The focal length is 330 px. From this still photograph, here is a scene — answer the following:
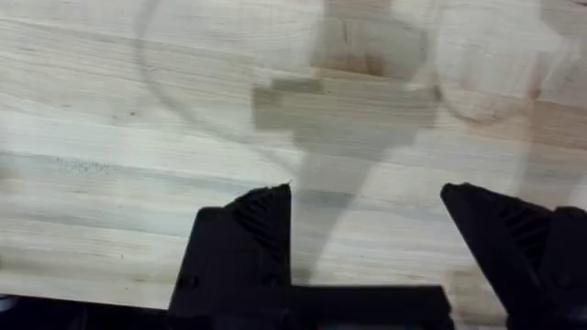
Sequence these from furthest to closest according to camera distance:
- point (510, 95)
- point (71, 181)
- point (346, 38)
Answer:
point (71, 181) → point (510, 95) → point (346, 38)

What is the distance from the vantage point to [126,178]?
0.386 metres

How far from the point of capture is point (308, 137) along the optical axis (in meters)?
0.364

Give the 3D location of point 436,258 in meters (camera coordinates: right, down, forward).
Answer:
(0.188, 0.116, 0.433)

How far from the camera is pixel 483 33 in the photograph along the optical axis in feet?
1.045

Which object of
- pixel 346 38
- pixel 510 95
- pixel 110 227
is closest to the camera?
pixel 346 38

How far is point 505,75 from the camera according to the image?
1.099 feet

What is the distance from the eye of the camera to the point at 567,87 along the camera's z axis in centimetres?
34.0

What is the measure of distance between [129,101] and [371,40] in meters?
0.252

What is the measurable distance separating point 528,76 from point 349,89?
17.9cm

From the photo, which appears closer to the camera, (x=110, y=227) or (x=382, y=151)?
(x=382, y=151)

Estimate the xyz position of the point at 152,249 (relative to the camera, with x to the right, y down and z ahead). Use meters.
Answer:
(-0.178, 0.105, 0.430)

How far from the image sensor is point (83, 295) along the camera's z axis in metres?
0.463

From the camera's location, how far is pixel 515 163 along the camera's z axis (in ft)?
1.233

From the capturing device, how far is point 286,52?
1.071 feet

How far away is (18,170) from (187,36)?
0.256 m

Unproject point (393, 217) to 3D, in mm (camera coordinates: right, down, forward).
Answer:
(126, 60, 407)

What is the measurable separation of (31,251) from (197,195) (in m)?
0.240

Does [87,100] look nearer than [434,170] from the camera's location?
Yes

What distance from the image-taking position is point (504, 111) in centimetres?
35.1

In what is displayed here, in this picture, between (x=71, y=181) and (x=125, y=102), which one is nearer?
(x=125, y=102)

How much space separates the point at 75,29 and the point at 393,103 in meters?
0.319

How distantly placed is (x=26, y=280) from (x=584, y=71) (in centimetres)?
70.8
